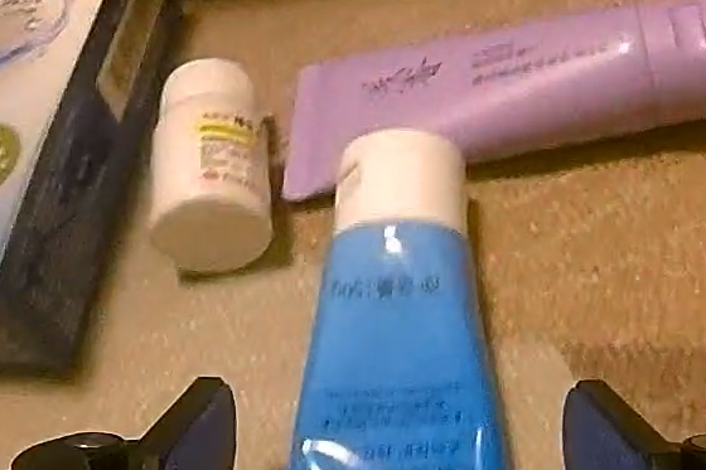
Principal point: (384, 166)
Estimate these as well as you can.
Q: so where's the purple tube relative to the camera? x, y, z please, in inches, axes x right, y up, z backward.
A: (1.8, 0.9, -8.1)
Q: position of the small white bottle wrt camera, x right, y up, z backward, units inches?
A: (-1.6, 0.1, -7.9)
